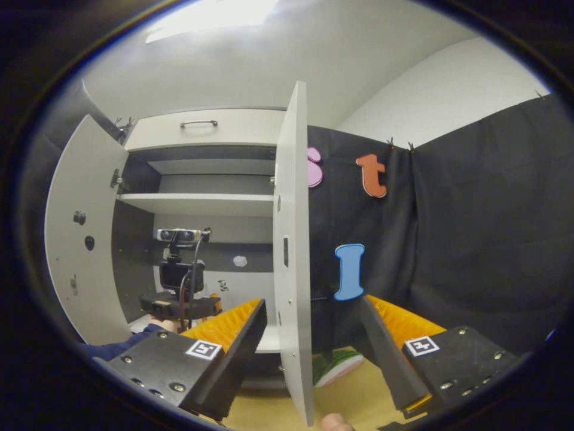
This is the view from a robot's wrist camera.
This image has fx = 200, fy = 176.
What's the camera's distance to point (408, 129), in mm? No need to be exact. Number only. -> 1019
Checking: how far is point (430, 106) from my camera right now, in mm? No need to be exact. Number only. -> 809
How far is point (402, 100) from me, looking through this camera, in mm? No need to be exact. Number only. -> 1061
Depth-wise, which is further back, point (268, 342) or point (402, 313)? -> point (268, 342)
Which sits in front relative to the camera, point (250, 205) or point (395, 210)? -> point (250, 205)
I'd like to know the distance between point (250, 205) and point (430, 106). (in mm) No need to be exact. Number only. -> 1324
